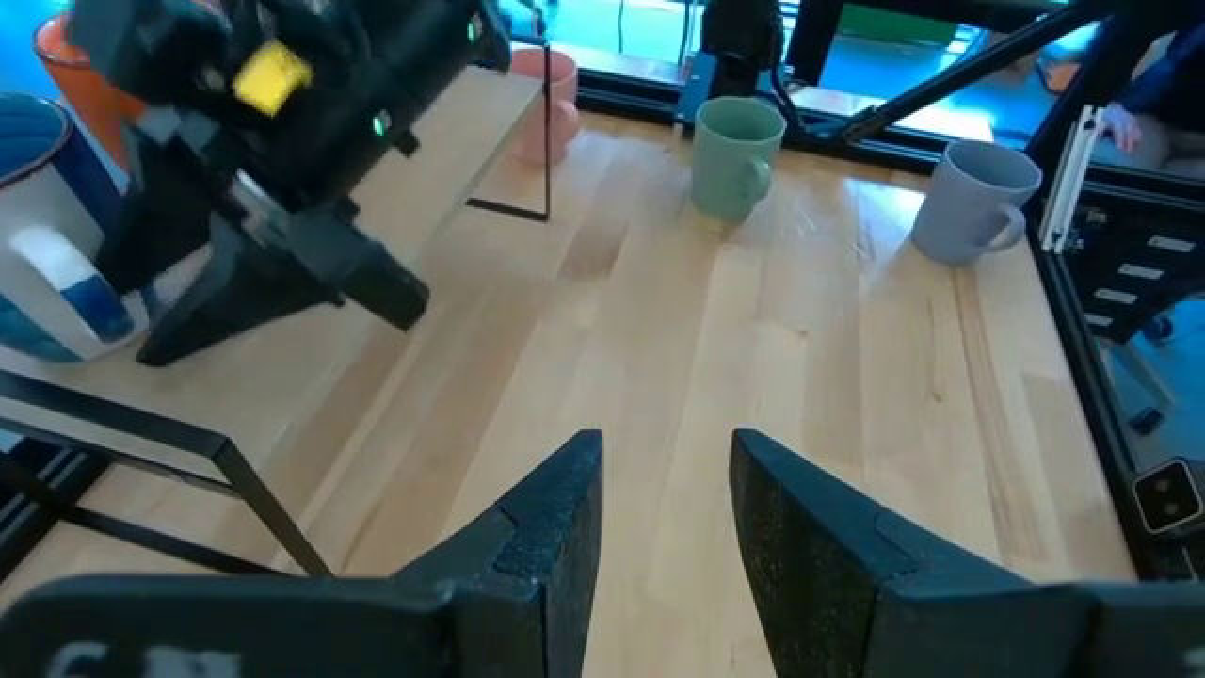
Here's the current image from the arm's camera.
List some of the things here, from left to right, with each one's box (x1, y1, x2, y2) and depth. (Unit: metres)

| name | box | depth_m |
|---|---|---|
| white and blue mug | [0, 94, 154, 362] | 0.249 |
| pink mug | [510, 49, 582, 166] | 0.660 |
| gray mug | [911, 139, 1043, 266] | 0.559 |

